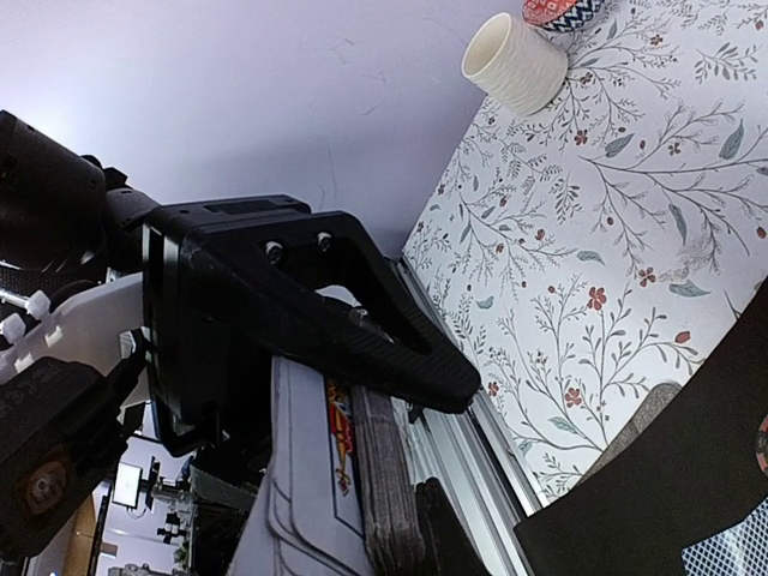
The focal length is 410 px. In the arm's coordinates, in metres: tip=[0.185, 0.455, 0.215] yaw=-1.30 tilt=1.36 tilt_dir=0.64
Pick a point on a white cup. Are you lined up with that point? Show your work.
White cup: at (510, 60)
Going straight down, the gripper lands at: (694, 485)
Gap right in the image ≈ 0.048 m, after correcting for the viewing angle (in raw pixels, the point is left of the landing spot)
Gap up in the image ≈ 0.386 m
Image right, in the arm's axes = (cos(yaw), sin(yaw)) = (cos(-1.30), sin(-1.30)) = (0.267, -0.964)
Image up, in the arm's axes = (-sin(yaw), cos(yaw)) = (0.964, 0.267)
Move = gap right · image right + gap up · image up = 0.048 · (0.267, -0.964) + 0.386 · (0.964, 0.267) = (0.385, 0.057) m
Goal = tip + move = (0.185, 0.455) + (0.385, 0.057) = (0.570, 0.512) m
Length of the move = √(0.385² + 0.057²) = 0.389 m
Lined up (within 0.02 m)? 0.389 ≥ 0.02, so no
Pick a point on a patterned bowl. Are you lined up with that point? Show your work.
Patterned bowl: at (556, 15)
Going straight down, the gripper lands at: (694, 485)
Gap right in the image ≈ 0.119 m, after correcting for the viewing angle (in raw pixels, the point is left of the landing spot)
Gap up in the image ≈ 0.405 m
Image right, in the arm's axes = (cos(yaw), sin(yaw)) = (cos(-1.30), sin(-1.30)) = (0.267, -0.964)
Image up, in the arm's axes = (-sin(yaw), cos(yaw)) = (0.964, 0.267)
Move = gap right · image right + gap up · image up = 0.119 · (0.267, -0.964) + 0.405 · (0.964, 0.267) = (0.422, -0.007) m
Goal = tip + move = (0.185, 0.455) + (0.422, -0.007) = (0.607, 0.448) m
Length of the move = √(0.422² + (-0.007)²) = 0.422 m
Lined up (within 0.02 m)? 0.422 ≥ 0.02, so no
